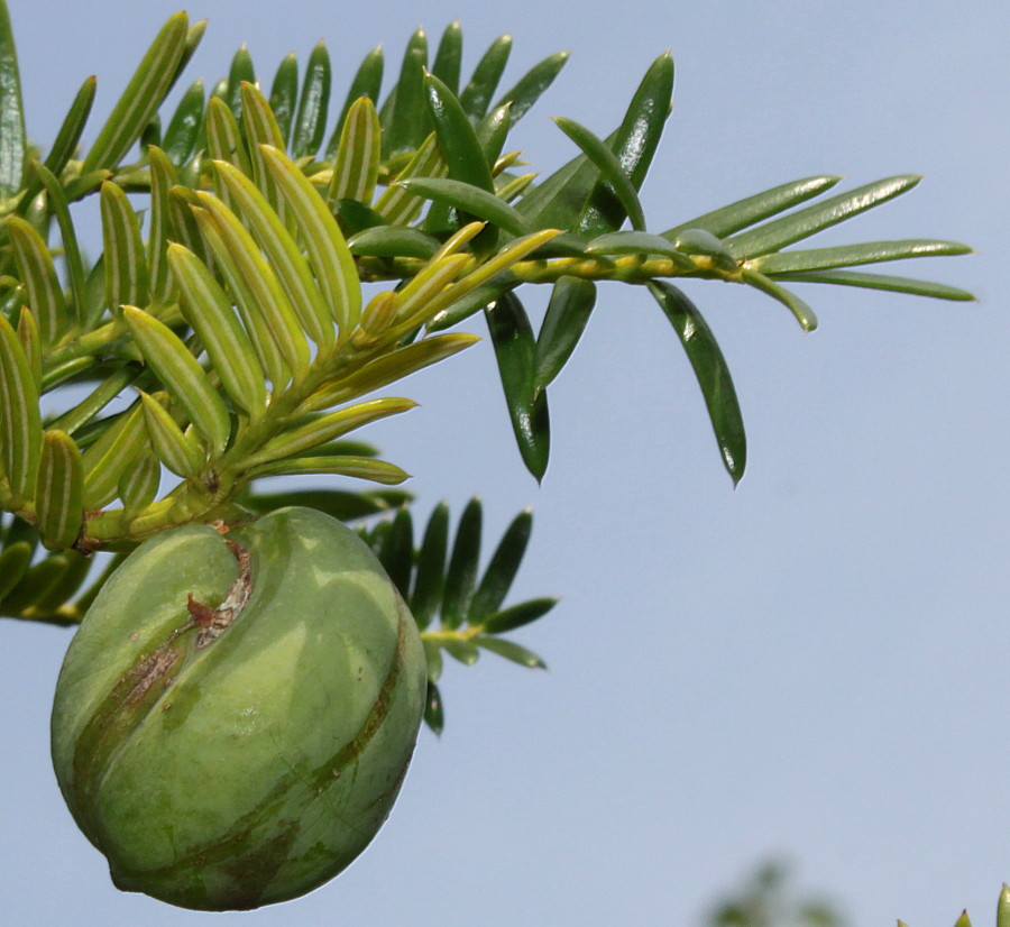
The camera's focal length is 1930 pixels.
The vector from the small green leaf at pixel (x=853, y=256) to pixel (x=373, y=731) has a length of 5 centimetres.
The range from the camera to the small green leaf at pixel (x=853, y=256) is 14 centimetres.
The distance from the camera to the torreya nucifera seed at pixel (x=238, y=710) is 12 centimetres.
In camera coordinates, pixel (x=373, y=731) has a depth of 13 centimetres.
